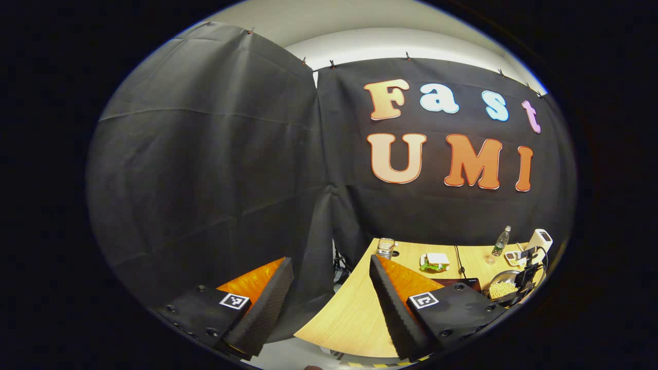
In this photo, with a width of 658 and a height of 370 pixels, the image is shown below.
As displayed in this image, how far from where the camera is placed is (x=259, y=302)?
6.6 cm

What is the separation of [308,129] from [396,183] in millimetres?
550

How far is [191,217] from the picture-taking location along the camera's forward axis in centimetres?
32.7

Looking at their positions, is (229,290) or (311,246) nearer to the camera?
(229,290)

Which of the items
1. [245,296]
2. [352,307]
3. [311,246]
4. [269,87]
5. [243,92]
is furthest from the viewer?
[311,246]

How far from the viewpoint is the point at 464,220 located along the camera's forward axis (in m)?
0.64

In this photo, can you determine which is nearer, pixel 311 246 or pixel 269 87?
pixel 269 87

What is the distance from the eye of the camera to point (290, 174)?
0.68 metres

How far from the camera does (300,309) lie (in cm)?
71.3

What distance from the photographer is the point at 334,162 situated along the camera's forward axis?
3.034 feet

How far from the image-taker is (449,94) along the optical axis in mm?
571

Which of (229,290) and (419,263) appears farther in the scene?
(419,263)

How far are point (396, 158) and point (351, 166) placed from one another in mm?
264

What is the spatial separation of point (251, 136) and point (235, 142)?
6.9cm

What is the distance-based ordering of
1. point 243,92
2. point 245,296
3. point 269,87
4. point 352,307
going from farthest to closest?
point 269,87
point 243,92
point 352,307
point 245,296

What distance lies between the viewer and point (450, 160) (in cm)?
64.7

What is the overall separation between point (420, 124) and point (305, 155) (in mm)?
619

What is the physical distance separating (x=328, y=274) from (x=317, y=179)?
67.2 centimetres

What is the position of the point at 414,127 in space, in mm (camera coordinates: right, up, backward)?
(436, 345, -711)

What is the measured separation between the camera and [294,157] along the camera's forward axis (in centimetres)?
70.1

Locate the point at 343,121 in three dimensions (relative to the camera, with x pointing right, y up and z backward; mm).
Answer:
(80, 432, -883)

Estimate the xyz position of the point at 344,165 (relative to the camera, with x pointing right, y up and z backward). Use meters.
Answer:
(0.085, 0.136, -0.935)

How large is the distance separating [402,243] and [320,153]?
2.288 ft
